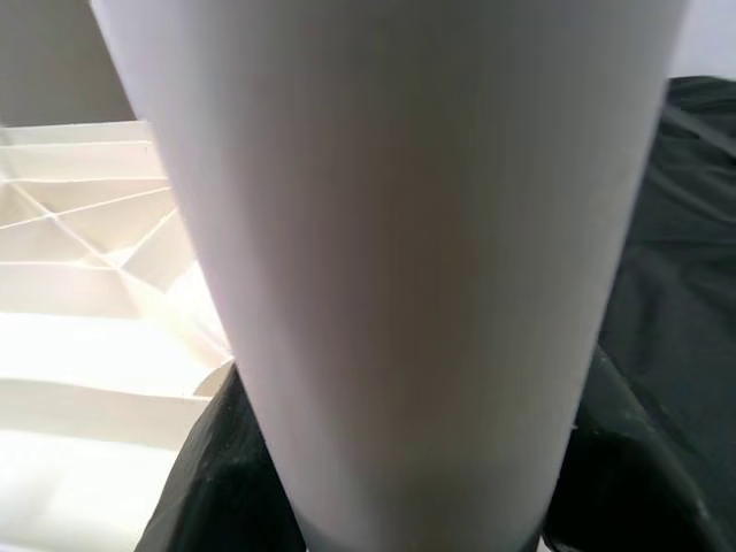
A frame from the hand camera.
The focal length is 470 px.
A string stretched from the leg at column 401, row 253 to the surface at column 428, row 158 would measure 10 mm.
A string stretched from the surface at column 476, row 56 to the surface at column 350, row 230 would measure 19 mm.
A string stretched from the surface at column 227, row 188 to the surface at column 593, row 185 would measure 38 mm.
A string stretched from the surface at column 259, row 38 to the surface at column 671, row 280 would measure 311 mm.
The surface at column 671, row 280 sits 281 mm from the camera.
The estimated depth of the leg at column 401, row 253 from the camera is 46 mm.
The surface at column 593, row 185 is at a depth of 48 mm.
